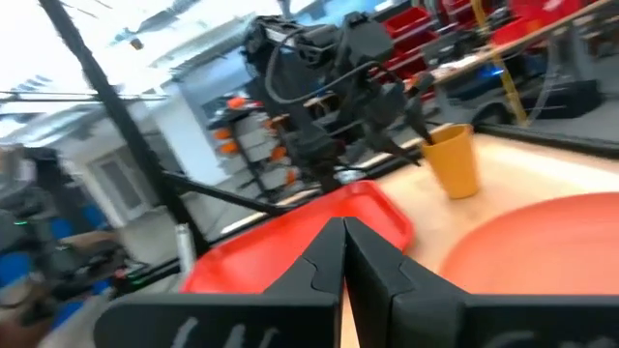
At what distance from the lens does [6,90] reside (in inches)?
147.91

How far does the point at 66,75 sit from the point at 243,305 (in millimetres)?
5372

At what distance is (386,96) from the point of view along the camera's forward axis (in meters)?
0.43

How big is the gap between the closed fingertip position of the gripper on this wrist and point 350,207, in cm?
54.0

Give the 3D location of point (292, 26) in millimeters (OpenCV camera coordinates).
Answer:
(-33, -267, 560)

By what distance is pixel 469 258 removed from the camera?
1.100ft

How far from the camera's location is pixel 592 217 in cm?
31.1

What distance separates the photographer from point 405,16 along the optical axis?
3496 millimetres

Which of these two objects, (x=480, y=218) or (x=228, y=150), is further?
(x=228, y=150)

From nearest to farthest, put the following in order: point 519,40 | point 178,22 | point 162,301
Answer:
point 162,301
point 519,40
point 178,22

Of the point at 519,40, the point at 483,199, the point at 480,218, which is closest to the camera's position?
the point at 480,218

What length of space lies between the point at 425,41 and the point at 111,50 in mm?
4142

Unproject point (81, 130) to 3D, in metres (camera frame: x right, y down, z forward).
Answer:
(-3.339, -0.664, 4.524)

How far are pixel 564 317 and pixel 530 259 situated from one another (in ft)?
1.16

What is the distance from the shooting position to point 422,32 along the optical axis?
3496mm

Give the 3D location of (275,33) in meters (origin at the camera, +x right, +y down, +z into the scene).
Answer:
(-0.065, -0.259, 0.569)

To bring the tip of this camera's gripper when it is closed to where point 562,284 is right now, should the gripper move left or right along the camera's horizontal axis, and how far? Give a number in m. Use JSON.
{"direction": "right", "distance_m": 0.216}

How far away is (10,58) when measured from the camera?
3599 millimetres

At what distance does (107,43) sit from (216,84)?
4.865 ft

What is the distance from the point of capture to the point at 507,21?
7.919 ft

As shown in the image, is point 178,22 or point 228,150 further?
point 178,22

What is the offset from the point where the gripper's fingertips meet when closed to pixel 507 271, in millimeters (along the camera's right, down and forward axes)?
(193, 80, 212)

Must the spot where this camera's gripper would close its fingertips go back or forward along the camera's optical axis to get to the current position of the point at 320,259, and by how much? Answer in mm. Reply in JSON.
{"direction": "back", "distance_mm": 37}

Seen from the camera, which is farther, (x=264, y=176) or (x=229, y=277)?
(x=264, y=176)

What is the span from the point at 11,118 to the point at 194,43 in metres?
2.58

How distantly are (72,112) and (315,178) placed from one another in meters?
5.09

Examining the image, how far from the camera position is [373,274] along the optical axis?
68mm
